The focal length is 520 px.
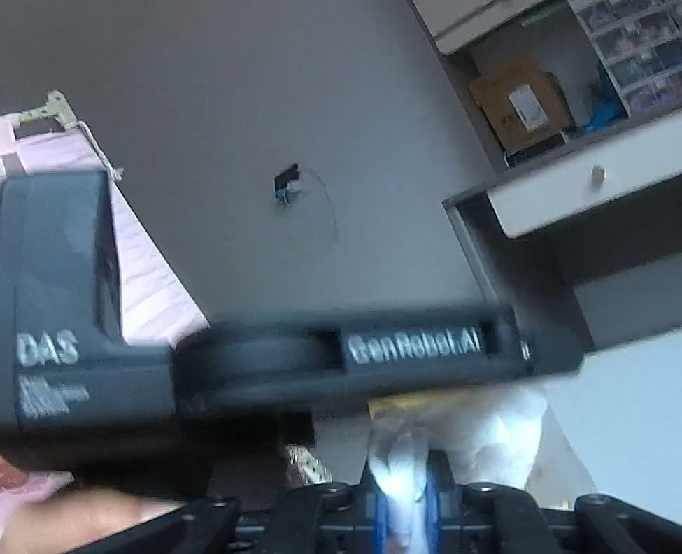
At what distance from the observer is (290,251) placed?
9.955 feet

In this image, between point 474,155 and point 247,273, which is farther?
point 247,273

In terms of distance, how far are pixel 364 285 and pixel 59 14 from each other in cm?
277.1

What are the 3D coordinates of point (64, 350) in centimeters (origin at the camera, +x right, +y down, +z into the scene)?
(-6.3, 1.4, 10.7)

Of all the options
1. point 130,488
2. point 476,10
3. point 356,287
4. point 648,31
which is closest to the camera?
point 130,488

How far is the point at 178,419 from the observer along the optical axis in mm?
107

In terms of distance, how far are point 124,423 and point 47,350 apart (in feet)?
0.08

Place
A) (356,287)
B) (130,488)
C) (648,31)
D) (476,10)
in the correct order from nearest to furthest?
(130,488)
(648,31)
(476,10)
(356,287)

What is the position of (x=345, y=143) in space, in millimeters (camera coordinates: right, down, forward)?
(8, -685, 2646)

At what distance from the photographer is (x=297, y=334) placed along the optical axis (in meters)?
0.10

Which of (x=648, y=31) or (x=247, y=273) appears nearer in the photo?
(x=648, y=31)

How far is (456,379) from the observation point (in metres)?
0.12

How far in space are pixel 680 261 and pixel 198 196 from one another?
2.74 meters

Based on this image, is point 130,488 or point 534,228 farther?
point 534,228

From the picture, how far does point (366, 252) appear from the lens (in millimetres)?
2785

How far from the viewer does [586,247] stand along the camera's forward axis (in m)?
2.25

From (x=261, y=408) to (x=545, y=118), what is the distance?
2.29 meters

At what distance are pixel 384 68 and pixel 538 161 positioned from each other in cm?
114.1

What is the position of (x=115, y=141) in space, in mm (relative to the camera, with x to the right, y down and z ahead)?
(-1627, -1001, 3449)

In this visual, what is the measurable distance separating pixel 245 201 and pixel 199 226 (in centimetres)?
43.6

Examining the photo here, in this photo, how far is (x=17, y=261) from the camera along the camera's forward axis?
0.366 feet

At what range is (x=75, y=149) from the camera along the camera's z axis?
93.8 cm

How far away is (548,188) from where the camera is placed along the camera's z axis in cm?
158.4
